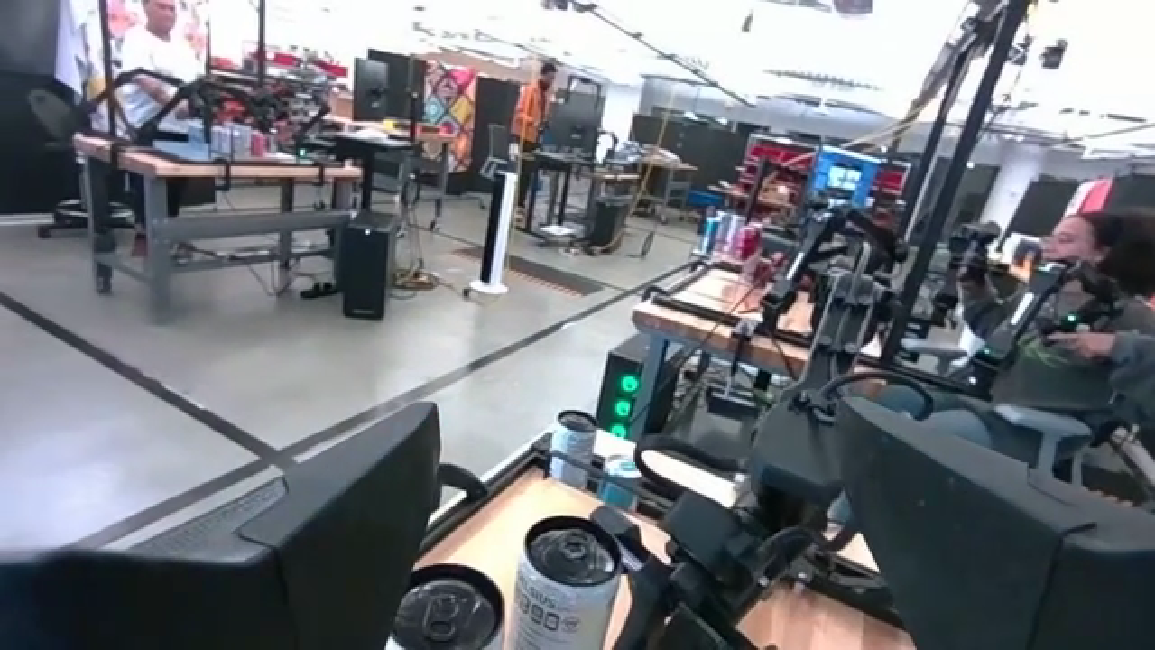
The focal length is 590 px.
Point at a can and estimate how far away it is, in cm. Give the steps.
Position in the image: (571, 553)
Edge pixels: (516, 579), (616, 592)
Span in the image = √((616 − 516)² + (592 − 579)²) = 101 px
True span ≈ 5.4 cm
Distance = focal length × true span / span in the image = 590 × 5.4 / 101 = 31.5 cm
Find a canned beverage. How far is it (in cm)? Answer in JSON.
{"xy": [574, 430], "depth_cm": 74.0}
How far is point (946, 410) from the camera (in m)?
1.839
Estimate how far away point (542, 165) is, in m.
5.639
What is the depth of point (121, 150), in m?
2.730
